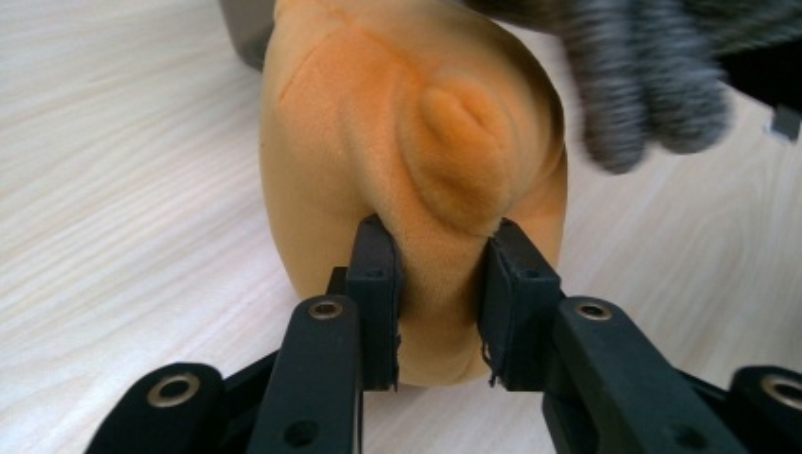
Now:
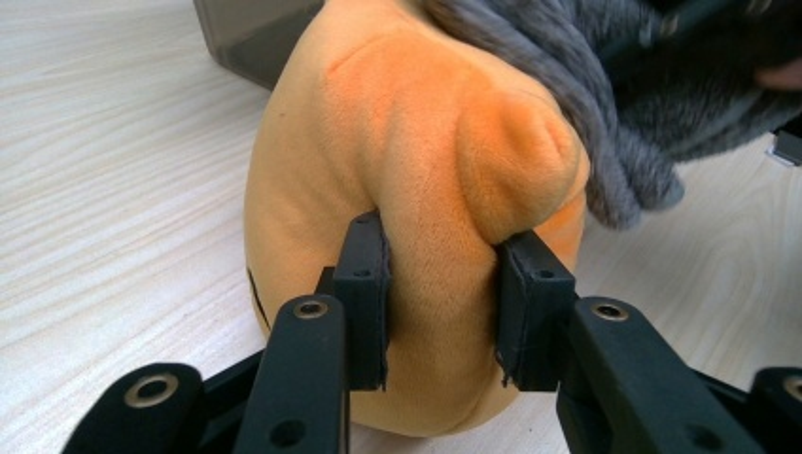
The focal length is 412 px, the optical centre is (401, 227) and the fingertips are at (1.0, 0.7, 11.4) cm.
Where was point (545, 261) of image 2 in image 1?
[547, 275]
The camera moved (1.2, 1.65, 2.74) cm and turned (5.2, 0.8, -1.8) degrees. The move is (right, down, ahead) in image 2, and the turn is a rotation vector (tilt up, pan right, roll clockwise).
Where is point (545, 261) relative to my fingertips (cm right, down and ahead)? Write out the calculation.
In image 1: (547, 275)
Lens distortion: small
Corrected for the turn = (547, 275) rotated by (-5.2, -0.8, 1.8) degrees = (541, 318)
Shift in y = 318 - 261 = 57 px
Pixels from centre = 318 - 227 = 91 px
Depth = (focal length · move down - pixels from centre · move ahead) / shift = (412 · 1.65 - 91 · 2.74) / 57 = (679.8 - 249.34) / 57 = 430.46 / 57 = 7.6 cm
Right of the camera = (x - centre x) · depth / focal length = (545 - 401) · 7.6 / 412 = 2.7 cm
Down from the camera = (y - centre y) · depth / focal length = (261 - 227) · 7.6 / 412 = 0.6 cm
From the fingertips = (right, down, depth) - fingertips = (2.7, 0.6, 7.6) - (1.0, 0.7, 11.4) = (1.7, -0.1, -3.8) cm
Between the fingers? maybe
